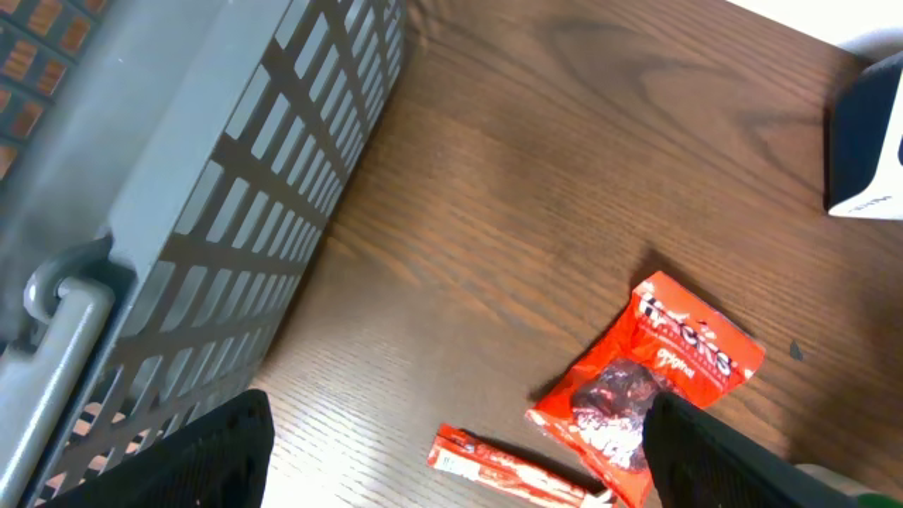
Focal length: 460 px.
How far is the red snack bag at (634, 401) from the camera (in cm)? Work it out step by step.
Physical span ≈ 15.5 cm
Opposite edges: (583, 460), (713, 310)
Span in pixels = √((713 - 583)² + (460 - 310)²) = 198 px
Depth = focal length · physical span / span in pixels = 460 · 15.5 / 198 = 36.0 cm
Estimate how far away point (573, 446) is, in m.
0.351
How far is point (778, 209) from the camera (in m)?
0.394
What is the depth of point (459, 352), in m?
0.375
